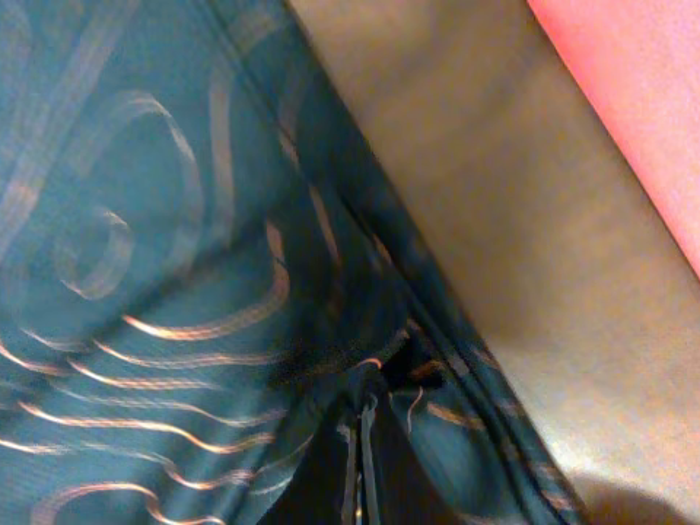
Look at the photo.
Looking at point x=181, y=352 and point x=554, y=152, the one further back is point x=181, y=352.
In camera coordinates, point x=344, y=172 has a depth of 5 inches.
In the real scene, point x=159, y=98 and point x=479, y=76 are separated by 3 inches, point to point.
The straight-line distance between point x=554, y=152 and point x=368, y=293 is 2 inches.
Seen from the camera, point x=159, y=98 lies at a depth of 5 inches.
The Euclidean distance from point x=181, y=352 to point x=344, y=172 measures 3 inches.
